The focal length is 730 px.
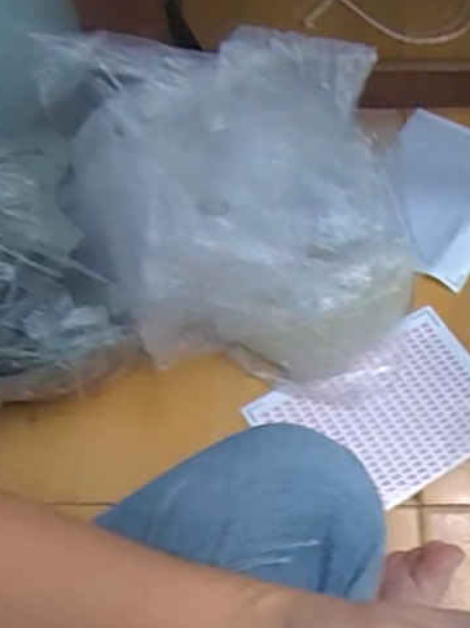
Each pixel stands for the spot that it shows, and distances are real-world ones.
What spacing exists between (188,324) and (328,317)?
0.390 ft

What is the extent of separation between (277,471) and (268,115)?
27.6 cm

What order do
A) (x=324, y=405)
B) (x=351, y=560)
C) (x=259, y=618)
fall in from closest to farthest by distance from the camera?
1. (x=259, y=618)
2. (x=351, y=560)
3. (x=324, y=405)

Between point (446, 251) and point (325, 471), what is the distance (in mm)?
374

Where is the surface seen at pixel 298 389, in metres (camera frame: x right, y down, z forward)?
(0.060, 0.070, 0.663)

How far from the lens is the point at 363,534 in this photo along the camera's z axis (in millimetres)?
402

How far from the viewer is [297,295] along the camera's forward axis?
634 mm

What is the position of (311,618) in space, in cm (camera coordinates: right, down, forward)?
(3.3, 13.4, 30.9)

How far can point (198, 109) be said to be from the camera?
21.66 inches

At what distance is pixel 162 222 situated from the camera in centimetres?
54.6

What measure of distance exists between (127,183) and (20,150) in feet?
0.51

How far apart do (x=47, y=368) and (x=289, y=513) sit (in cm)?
28.1

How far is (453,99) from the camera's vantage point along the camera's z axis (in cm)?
60.4

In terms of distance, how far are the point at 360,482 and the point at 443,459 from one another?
0.802 feet

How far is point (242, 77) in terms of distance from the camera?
53.0 centimetres

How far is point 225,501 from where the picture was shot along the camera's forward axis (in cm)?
40.0

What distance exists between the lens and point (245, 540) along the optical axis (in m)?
0.39

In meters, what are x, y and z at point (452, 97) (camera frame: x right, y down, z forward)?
(0.183, -0.180, 0.602)

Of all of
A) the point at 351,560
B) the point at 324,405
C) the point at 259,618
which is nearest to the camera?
the point at 259,618

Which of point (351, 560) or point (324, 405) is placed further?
point (324, 405)

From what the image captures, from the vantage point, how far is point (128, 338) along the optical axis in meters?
0.63
